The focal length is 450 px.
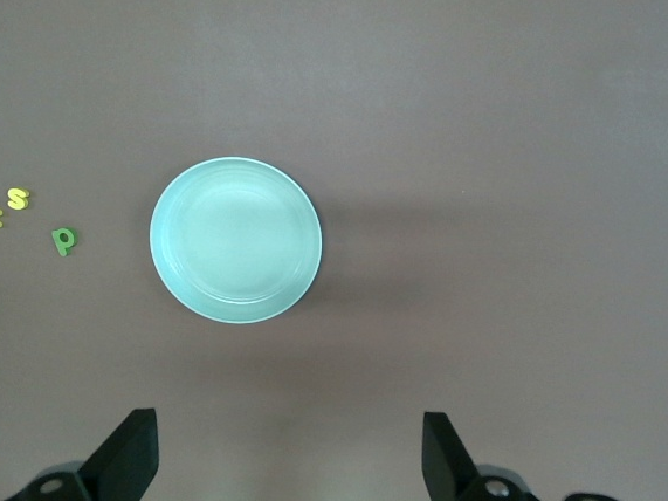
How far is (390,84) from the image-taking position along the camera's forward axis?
0.51m

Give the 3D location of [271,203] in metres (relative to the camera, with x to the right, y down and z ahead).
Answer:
(-0.073, -0.056, 0.534)

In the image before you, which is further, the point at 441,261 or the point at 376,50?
the point at 441,261

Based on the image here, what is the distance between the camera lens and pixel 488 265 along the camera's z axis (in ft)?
1.81

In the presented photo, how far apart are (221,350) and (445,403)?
0.30 metres

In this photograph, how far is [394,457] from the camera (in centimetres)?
60.3

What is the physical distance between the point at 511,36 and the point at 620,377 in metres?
0.44

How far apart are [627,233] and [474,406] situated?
0.28 m

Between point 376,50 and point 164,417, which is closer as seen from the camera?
point 376,50

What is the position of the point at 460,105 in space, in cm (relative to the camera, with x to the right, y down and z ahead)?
(14.2, -16.3, 51.5)

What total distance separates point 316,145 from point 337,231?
102 millimetres

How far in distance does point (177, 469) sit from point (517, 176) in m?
0.58

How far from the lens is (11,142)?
0.51m

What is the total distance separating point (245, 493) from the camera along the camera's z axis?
610 millimetres

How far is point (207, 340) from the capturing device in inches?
22.29

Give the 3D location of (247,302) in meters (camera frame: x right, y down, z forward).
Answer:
(-0.107, 0.064, 0.556)

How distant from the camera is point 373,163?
0.53 metres

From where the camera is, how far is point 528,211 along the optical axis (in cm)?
54.2

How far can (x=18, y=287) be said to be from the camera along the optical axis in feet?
1.81

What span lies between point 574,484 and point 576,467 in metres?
0.03

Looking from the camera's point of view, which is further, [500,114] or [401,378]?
[401,378]
